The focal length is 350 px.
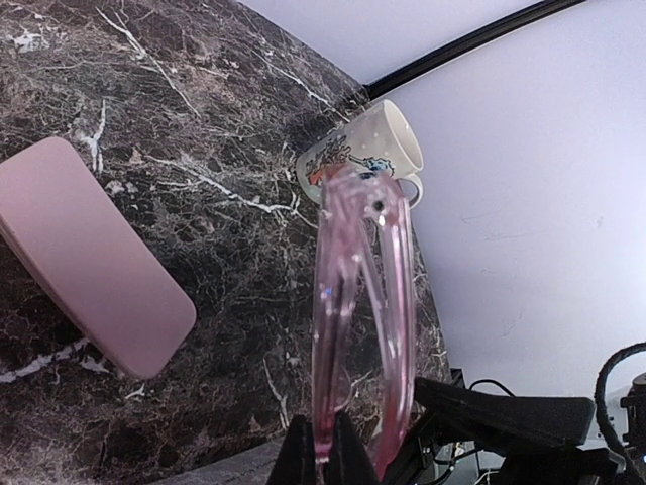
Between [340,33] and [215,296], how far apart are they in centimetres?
61.4

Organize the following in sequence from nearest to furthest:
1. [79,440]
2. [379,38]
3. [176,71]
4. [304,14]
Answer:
[79,440]
[176,71]
[304,14]
[379,38]

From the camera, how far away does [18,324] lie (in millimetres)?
151

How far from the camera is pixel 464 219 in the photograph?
734 mm

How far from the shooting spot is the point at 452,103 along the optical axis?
75.0 centimetres

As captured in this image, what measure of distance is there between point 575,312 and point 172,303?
747 millimetres

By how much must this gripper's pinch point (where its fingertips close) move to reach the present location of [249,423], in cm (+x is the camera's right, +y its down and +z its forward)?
(-5.7, 9.7, 16.9)

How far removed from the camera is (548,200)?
2.029ft

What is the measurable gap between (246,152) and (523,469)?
0.370 m

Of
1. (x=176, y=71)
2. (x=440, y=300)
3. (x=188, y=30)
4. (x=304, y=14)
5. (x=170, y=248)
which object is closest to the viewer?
(x=170, y=248)

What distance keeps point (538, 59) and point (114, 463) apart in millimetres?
975

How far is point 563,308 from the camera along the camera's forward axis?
0.594 meters

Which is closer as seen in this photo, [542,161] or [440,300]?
[542,161]

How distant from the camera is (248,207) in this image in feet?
1.132

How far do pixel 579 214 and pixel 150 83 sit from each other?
77.5cm

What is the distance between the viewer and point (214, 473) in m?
0.184

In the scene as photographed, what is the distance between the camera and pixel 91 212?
185mm

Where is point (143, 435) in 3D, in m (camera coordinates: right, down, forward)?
(-0.115, 0.130, 0.190)

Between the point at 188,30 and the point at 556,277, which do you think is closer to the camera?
the point at 188,30

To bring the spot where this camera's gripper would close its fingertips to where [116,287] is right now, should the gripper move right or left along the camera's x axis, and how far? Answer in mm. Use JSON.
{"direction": "left", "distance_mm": 122}

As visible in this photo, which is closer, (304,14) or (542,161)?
(304,14)

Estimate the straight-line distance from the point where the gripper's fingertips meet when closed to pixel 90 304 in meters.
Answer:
0.154

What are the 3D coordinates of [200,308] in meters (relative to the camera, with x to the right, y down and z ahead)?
(-0.091, 0.052, 0.264)

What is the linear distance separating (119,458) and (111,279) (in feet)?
0.388

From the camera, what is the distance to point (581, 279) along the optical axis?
0.572 m

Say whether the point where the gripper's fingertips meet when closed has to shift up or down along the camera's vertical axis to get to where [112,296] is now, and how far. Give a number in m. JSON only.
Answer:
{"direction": "up", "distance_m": 0.022}

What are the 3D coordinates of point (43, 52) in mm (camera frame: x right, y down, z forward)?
(-226, -160, 196)
